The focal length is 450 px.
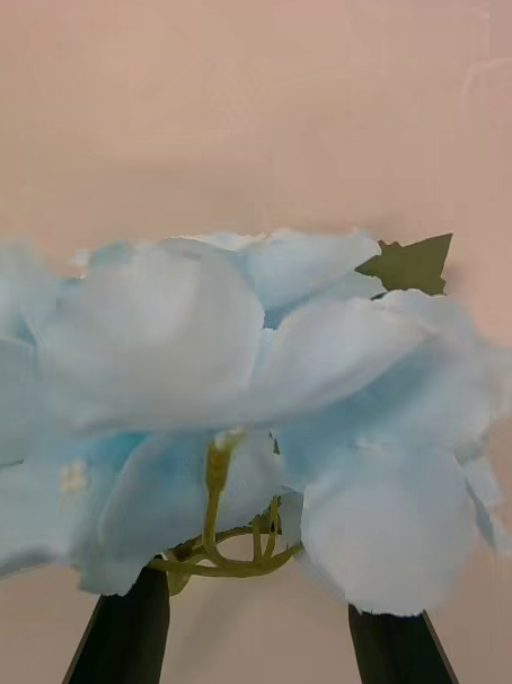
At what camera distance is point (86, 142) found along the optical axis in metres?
0.149

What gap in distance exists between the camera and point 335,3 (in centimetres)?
13.2

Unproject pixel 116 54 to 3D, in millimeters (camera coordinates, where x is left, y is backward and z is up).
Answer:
(46, -144, 94)

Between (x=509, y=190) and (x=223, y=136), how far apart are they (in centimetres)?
8.7

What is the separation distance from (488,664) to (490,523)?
0.049 meters

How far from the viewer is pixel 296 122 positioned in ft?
0.451

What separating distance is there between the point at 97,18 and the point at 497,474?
0.642 feet

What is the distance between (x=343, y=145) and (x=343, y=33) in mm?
32

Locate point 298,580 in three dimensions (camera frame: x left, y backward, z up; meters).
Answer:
(-0.015, -0.152, -0.083)

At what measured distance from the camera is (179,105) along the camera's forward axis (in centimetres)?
14.3

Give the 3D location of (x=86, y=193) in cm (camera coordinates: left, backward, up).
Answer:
(5.8, -15.1, 5.1)

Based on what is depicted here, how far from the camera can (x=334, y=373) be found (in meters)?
0.075

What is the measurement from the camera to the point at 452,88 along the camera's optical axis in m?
0.129

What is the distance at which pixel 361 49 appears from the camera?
0.132 metres

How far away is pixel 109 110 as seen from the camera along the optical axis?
14.7 centimetres

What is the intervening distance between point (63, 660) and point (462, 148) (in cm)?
23.3

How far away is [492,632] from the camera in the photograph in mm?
143

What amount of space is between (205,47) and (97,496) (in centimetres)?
13.6
